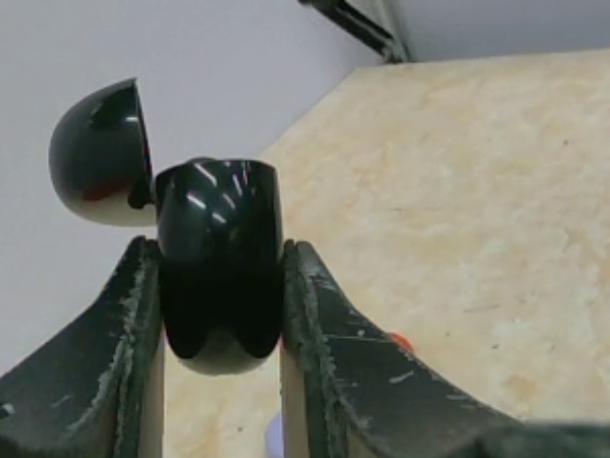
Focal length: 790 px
Where along the depth axis is the spot at pixel <604, 191>, counting from the camera? -> 0.601 m
Report the point-to-point distance between the spot at pixel <63, 23> and the spot at pixel <130, 29>. -> 0.074 m
Which one is farther, camera-wise: the spot at pixel <440, 250> or the spot at pixel <436, 136>? -> the spot at pixel <436, 136>
the depth at the spot at pixel <414, 388>? -> 0.090 m
What's the spatial distance between the spot at pixel <163, 1> and the spot at pixel <414, 388>? -> 0.745 m
